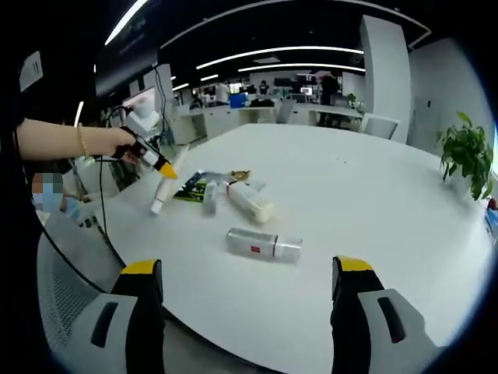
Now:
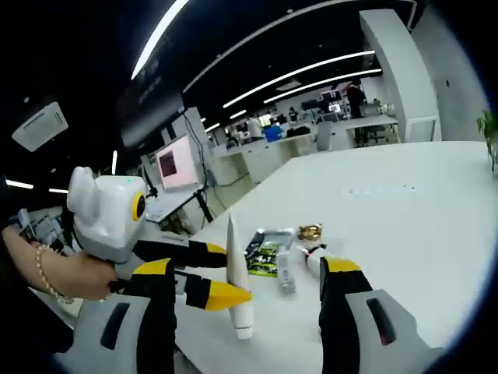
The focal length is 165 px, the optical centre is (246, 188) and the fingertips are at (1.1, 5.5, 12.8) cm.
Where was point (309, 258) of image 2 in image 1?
[229, 188]
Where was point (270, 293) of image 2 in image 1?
[195, 212]
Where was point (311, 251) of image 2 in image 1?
[231, 183]
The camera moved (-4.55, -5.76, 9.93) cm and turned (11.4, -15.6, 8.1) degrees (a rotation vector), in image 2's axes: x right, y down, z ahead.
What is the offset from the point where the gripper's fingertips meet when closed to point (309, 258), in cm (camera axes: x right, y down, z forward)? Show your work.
Match in image 1: (229, 188)
Lens distortion: too large to triangulate
Estimated depth: about 26.5 cm
Right of the camera: about 11.4 cm
Down from the camera: about 12.7 cm
From the fingertips = (right, down, depth) - fingertips = (11.4, 12.7, 26.5) - (1.1, 5.5, 12.8) = (10.3, 7.2, 13.7) cm
Between the fingers? no
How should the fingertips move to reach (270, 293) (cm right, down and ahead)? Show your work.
Match in image 1: (195, 212)
Lens distortion: too large to triangulate
Estimated depth: about 26.1 cm
Right of the camera: about 4.5 cm
Down from the camera: about 19.6 cm
From the fingertips = (right, down, depth) - fingertips = (4.5, 19.6, 26.1) - (1.1, 5.5, 12.8) = (3.4, 14.1, 13.3) cm
Between the fingers? no
